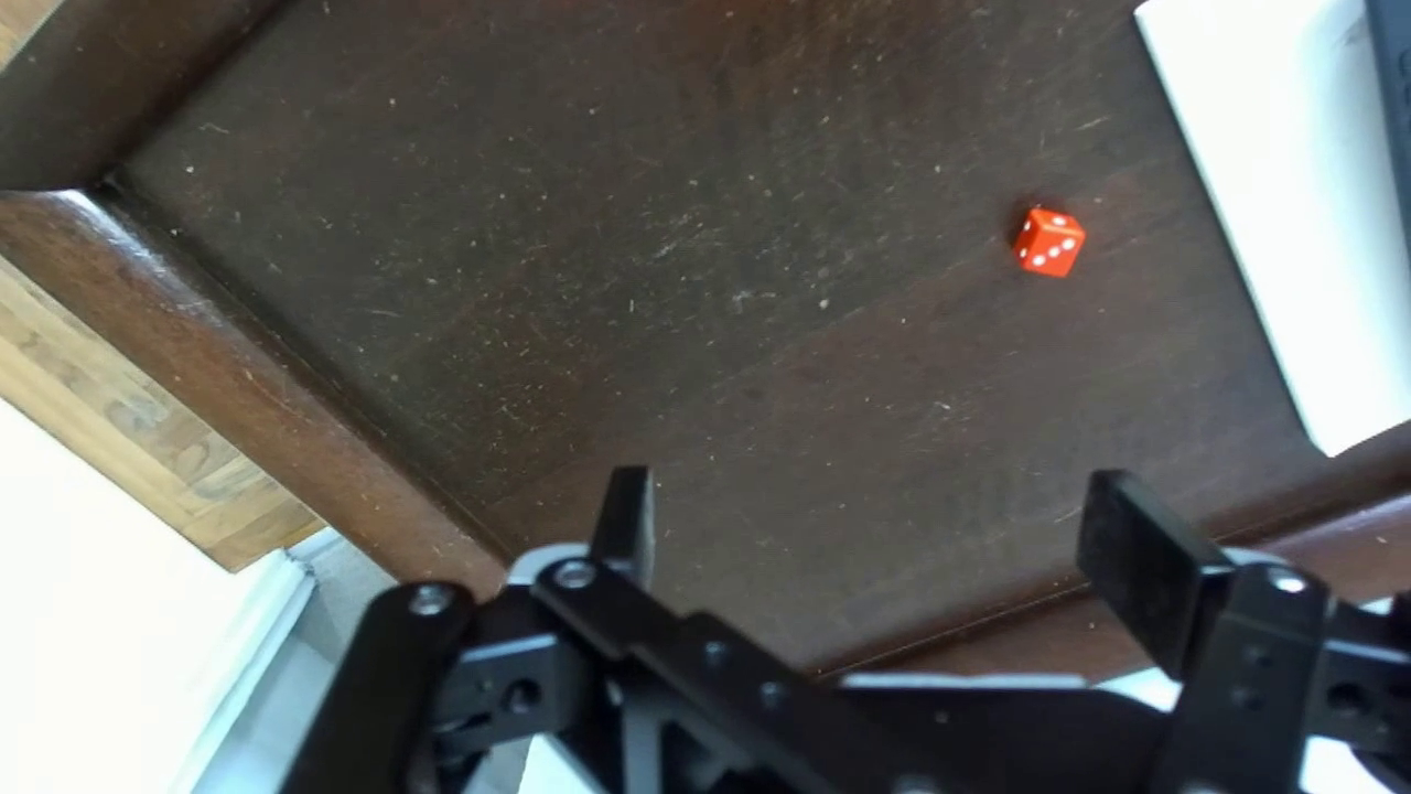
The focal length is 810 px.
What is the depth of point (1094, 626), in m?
0.357
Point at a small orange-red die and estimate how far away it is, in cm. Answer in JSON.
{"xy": [1051, 238], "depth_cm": 27.0}
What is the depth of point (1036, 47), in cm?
24.1
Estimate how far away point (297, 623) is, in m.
1.400
